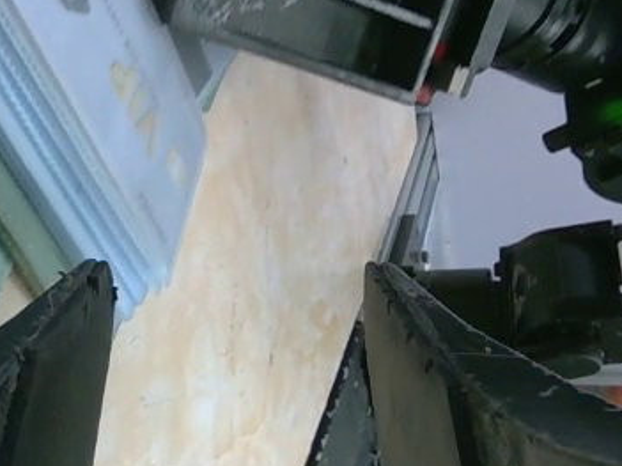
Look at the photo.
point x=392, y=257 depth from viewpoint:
21.9 in
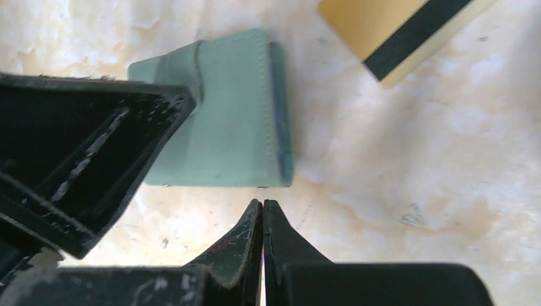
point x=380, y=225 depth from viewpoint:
6.4 in
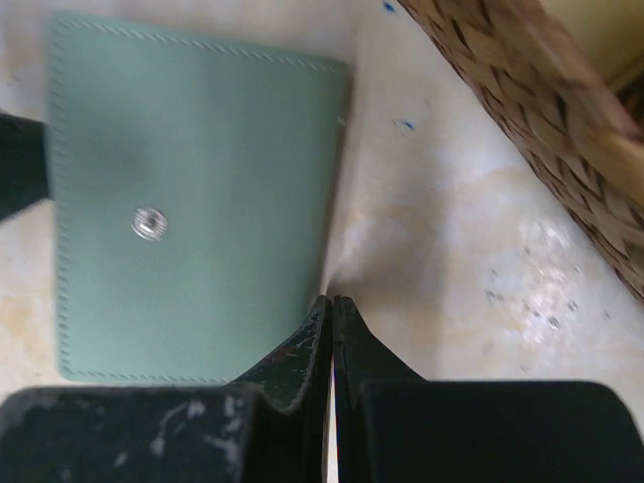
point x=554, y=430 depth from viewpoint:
1.2 in
